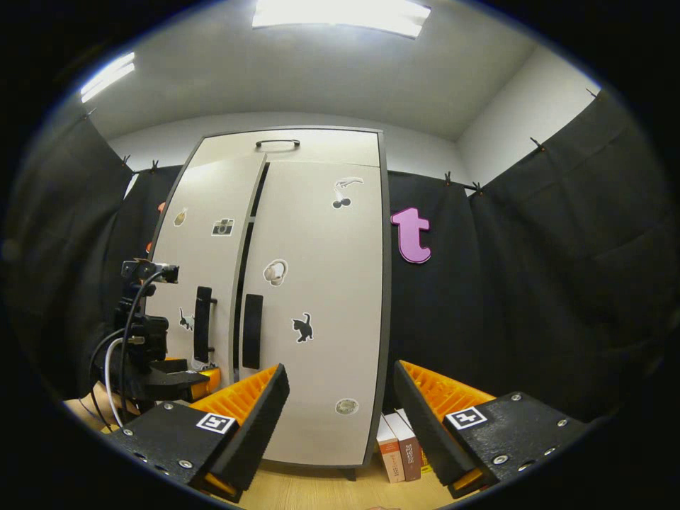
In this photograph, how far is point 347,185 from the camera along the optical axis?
1.564ft

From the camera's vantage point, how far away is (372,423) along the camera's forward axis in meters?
0.33

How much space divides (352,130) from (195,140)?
216.0 centimetres

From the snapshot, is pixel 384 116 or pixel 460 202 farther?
pixel 384 116

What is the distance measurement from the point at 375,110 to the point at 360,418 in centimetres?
259.1

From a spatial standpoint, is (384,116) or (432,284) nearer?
(432,284)

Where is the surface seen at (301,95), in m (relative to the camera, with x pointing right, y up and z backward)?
(-0.375, 1.801, -1.711)

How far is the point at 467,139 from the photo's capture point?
6.074ft

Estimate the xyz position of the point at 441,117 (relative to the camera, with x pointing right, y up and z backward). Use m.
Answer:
(1.069, 1.648, -1.794)

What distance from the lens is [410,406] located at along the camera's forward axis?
97 mm

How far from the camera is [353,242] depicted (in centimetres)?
43.3

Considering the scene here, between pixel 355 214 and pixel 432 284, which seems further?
pixel 432 284

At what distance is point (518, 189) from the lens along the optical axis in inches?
30.90

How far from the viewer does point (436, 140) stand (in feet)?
6.80

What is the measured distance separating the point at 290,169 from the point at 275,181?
50 mm

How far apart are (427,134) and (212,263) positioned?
262.7 centimetres

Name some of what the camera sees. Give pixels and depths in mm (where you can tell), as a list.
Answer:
- small handle [277, 143]: 516 mm
- wooden floor [321, 493]
- shoe cabinet [280, 297]: 378 mm

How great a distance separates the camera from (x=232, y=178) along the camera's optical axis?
45.9cm
